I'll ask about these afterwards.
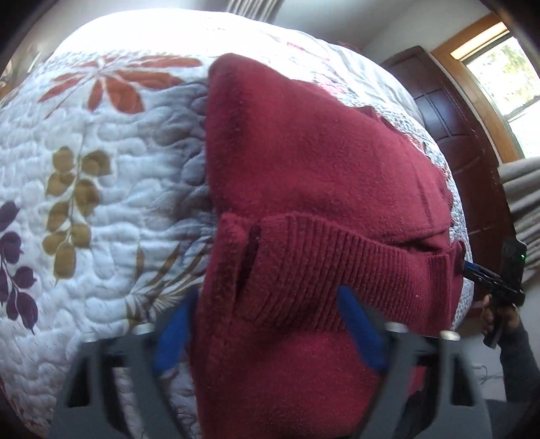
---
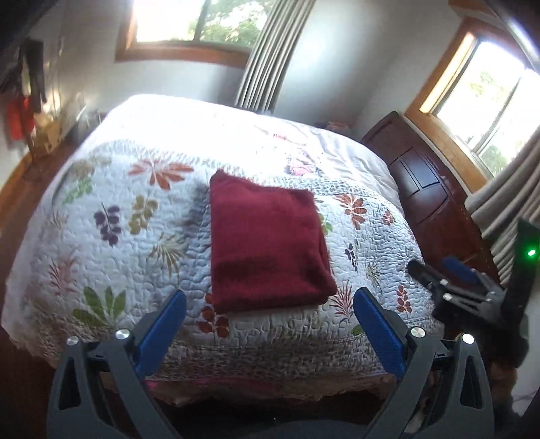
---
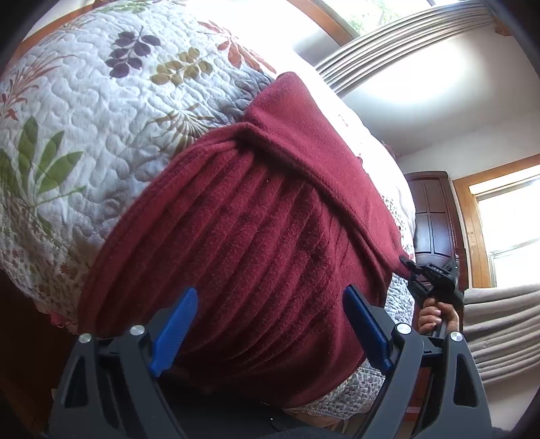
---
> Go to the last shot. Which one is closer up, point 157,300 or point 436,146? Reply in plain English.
That would be point 157,300.
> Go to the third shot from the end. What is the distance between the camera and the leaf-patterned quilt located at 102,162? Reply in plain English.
4.2 in, roughly.
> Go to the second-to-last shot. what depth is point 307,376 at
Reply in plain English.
Roughly 16.9 in from the viewpoint.
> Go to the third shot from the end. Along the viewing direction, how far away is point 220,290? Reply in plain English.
Roughly 3.9 in.
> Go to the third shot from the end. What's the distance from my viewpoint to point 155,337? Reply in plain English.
Looks like 2.5 in.
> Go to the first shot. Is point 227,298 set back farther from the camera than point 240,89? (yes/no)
No
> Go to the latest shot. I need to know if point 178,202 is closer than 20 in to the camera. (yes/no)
Yes
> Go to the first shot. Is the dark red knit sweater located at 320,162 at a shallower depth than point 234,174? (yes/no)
No
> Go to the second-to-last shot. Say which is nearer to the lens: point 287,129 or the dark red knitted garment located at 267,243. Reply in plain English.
The closer one is the dark red knitted garment located at 267,243.
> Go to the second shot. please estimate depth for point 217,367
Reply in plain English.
About 14.2 in from the camera.
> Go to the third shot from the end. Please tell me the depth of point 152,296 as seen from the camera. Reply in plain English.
Depth: 4.4 in.
